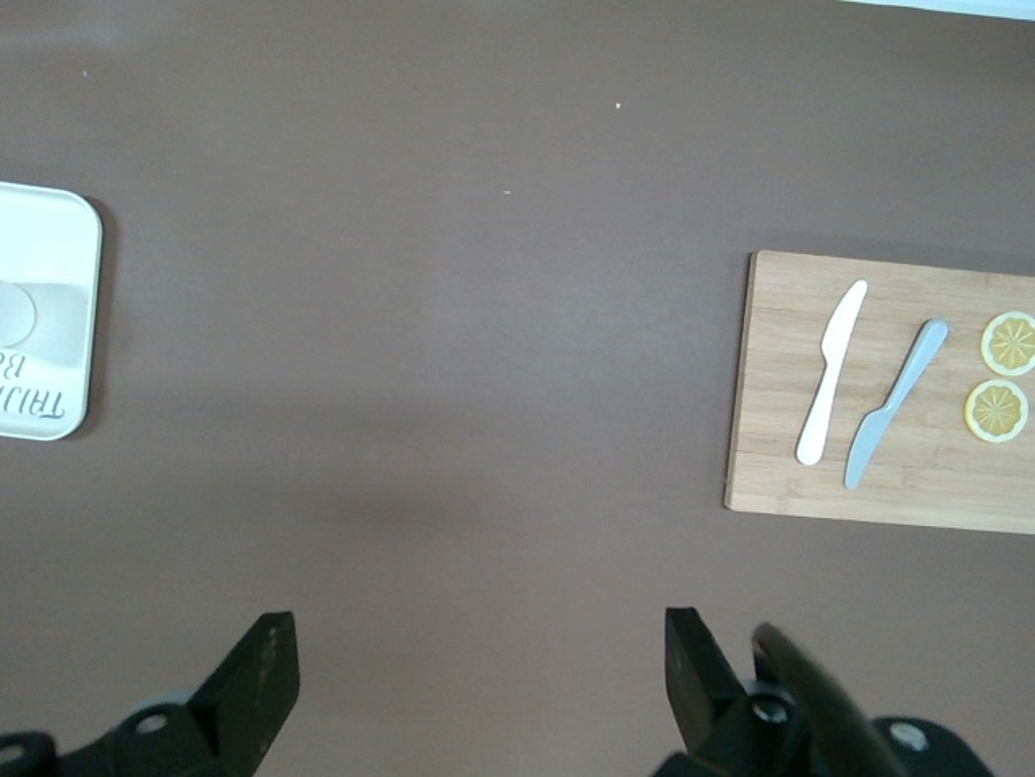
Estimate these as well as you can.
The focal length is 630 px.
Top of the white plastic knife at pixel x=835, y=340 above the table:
0.018 meters.
